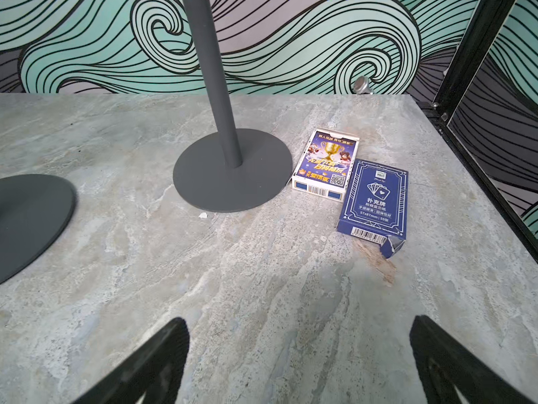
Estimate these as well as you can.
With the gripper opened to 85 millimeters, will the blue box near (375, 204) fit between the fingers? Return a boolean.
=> True
